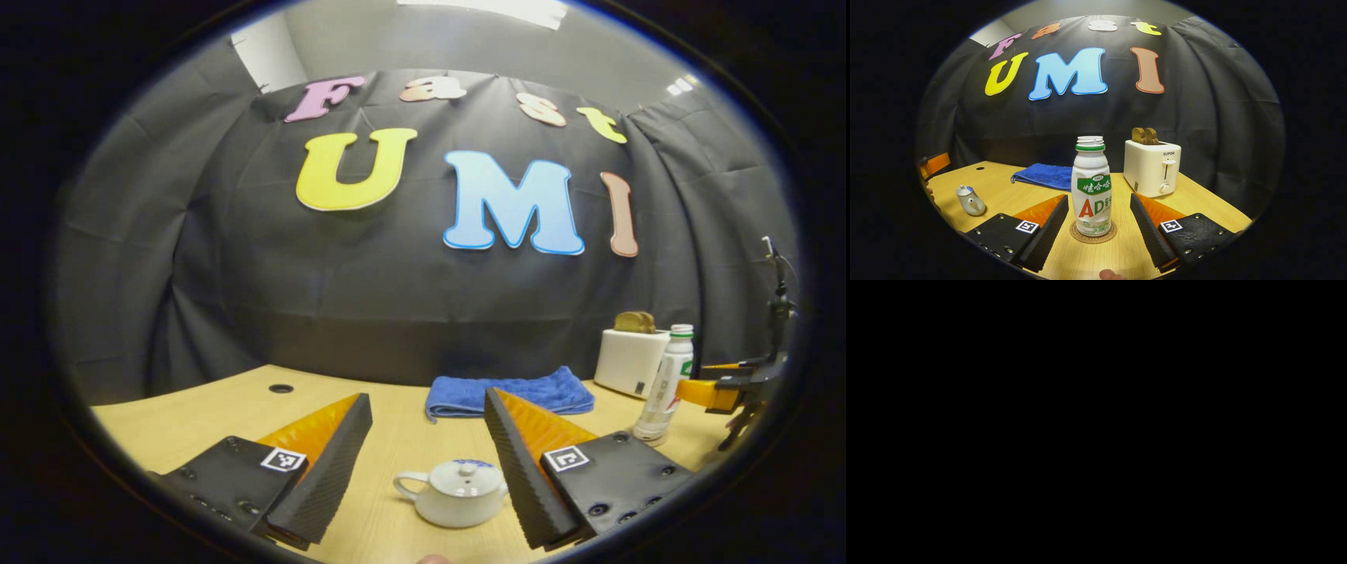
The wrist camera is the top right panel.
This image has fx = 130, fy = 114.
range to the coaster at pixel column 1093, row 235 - 15 cm
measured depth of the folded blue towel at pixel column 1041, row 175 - 43 cm
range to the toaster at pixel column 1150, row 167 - 28 cm
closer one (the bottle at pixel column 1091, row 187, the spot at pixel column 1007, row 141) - the bottle at pixel column 1091, row 187
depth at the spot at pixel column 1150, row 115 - 48 cm
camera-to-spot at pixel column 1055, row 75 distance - 45 cm
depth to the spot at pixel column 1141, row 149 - 31 cm
